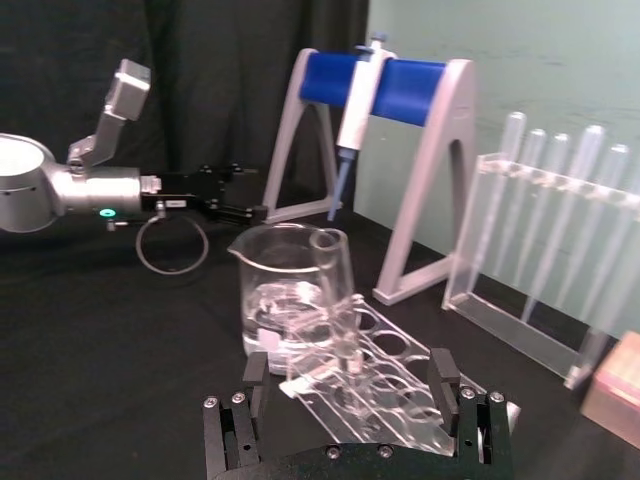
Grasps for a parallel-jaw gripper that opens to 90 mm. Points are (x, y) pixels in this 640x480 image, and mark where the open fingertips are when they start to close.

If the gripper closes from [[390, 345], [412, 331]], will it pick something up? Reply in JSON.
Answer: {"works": true}

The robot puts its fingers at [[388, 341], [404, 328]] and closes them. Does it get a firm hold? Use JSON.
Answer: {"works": true}

